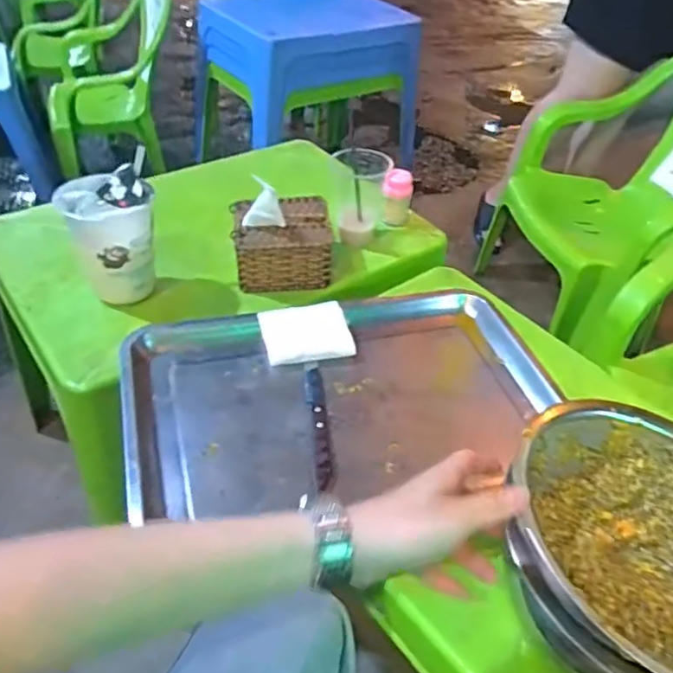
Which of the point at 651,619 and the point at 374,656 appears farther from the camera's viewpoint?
the point at 374,656

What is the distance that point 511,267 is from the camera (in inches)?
69.85

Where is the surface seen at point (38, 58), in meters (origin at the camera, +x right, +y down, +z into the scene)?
(-0.996, -0.926, 1.937)

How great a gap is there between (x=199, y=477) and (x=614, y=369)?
733 millimetres

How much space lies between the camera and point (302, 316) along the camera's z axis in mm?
722

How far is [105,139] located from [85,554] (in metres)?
2.329

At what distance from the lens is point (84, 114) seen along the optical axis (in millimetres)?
1692

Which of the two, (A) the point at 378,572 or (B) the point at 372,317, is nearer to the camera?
(A) the point at 378,572

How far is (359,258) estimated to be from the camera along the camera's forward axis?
34.36 inches

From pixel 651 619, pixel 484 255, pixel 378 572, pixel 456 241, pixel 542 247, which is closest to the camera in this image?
pixel 378 572

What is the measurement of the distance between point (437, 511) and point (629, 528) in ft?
0.749

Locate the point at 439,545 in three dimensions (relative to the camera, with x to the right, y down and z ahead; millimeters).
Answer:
(64, 130, 347)

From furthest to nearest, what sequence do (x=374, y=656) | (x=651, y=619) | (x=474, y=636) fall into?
(x=374, y=656) > (x=474, y=636) > (x=651, y=619)

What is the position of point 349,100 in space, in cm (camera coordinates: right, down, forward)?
(5.5, -98.0, 241.9)

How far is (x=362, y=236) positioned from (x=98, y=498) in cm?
54.1

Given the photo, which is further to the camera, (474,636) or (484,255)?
(484,255)

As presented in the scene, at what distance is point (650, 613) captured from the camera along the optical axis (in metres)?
0.402

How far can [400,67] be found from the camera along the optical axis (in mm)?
1783

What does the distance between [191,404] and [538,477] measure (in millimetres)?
365

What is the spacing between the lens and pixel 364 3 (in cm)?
190.4

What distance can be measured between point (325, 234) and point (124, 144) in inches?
75.24

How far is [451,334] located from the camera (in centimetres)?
75.8

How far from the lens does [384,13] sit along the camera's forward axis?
191.1cm
